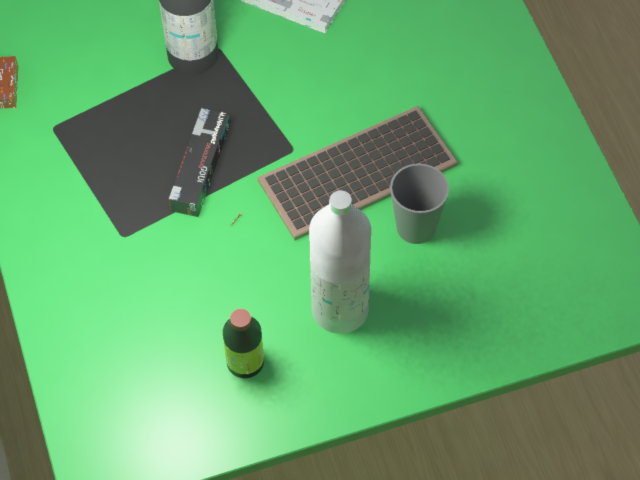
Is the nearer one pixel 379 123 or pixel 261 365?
pixel 261 365

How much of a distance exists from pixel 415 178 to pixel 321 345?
30.2 cm

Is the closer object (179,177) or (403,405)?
(403,405)

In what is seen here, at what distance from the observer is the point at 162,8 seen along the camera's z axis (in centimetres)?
248.4

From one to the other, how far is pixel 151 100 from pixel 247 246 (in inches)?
13.13

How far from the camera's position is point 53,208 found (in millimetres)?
2466

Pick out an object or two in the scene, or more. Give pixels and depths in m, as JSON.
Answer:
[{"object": "keyboard", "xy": [354, 168], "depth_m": 2.481}, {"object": "bottle", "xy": [243, 344], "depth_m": 2.219}]

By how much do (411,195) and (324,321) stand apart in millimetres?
257

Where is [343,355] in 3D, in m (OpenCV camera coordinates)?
(0.036, 0.176, 2.324)

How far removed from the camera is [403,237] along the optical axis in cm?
242.1

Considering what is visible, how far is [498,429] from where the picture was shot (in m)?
3.187

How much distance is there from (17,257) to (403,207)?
0.618 metres

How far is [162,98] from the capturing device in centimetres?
257.8

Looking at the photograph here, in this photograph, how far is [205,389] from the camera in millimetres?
2296

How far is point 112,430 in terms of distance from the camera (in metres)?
2.263

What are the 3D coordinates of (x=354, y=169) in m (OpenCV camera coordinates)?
(0.056, -0.114, 2.482)

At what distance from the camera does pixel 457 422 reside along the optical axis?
319.6 cm

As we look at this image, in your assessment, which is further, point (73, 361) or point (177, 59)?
point (177, 59)
